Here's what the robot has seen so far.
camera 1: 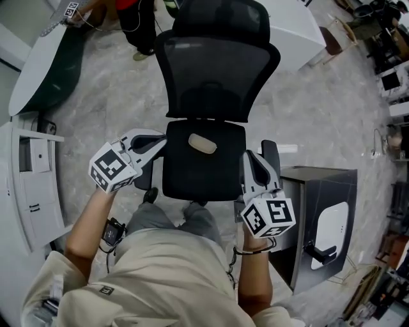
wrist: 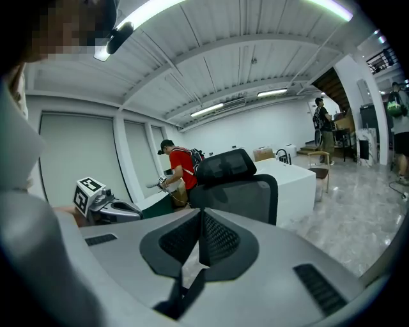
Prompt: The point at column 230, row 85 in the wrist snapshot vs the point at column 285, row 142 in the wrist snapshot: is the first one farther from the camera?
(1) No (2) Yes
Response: 1

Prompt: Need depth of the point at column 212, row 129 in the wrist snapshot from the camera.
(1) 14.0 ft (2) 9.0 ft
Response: 1

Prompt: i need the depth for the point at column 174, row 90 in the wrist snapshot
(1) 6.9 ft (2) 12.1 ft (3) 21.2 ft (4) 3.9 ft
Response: 1

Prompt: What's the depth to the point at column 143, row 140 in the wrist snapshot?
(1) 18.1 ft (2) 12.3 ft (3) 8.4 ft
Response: 3

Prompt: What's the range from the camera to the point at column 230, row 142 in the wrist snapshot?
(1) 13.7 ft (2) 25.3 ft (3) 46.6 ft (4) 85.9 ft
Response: 1

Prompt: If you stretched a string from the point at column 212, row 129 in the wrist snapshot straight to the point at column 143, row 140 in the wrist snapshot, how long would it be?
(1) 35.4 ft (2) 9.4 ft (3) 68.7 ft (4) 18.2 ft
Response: 2

